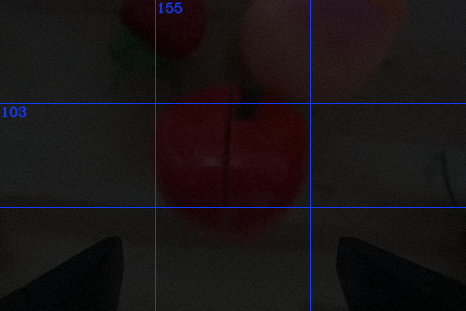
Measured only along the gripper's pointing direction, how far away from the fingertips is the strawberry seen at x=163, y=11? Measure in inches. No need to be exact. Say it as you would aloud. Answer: Two inches.
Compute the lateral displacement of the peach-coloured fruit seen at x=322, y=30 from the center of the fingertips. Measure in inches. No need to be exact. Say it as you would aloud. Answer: Right: one inch.
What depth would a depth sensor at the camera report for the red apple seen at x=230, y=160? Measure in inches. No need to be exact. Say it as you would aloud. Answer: Five inches.
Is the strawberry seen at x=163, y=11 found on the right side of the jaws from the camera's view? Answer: No.
